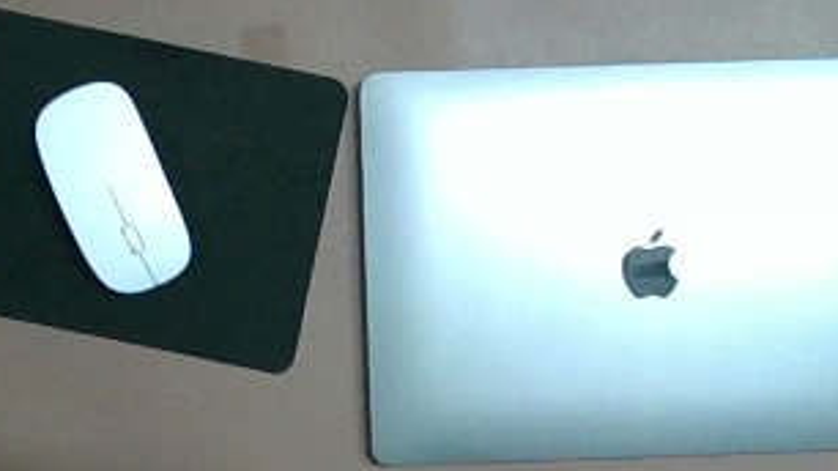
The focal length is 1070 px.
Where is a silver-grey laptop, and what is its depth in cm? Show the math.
Location: (628, 258)
Opposite edges: (642, 67), (654, 453)
Apparent size = sqrt((654 - 642)^2 + (453 - 67)^2) = 386 px
Actual size ≈ 20.8 cm
Depth = focal length * actual size / apparent size = 1070 * 20.8 / 386 = 57.7 cm
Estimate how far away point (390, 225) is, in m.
0.570
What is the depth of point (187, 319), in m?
0.581
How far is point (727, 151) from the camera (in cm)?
56.5
